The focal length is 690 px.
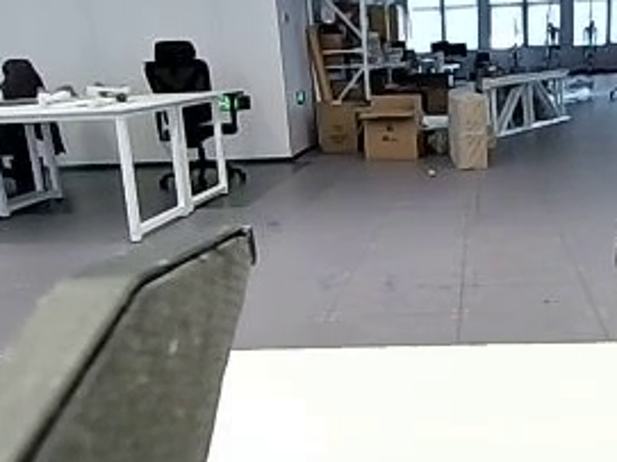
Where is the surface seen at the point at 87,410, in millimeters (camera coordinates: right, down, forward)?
(-18, 15, 65)

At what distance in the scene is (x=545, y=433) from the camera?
0.363 metres

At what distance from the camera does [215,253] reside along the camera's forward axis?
3.60 inches

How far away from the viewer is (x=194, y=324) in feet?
0.281

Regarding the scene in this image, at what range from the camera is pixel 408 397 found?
423mm

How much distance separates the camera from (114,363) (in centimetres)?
6.9

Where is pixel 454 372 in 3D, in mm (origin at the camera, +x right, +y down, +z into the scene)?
(95, 93, 443)

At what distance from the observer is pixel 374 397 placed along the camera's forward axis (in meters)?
0.429

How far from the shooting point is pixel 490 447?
0.360 metres

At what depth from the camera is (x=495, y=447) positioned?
14.14 inches

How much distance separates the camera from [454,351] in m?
0.472

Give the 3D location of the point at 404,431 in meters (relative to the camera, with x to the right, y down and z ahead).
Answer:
(0.054, 0.113, 0.387)
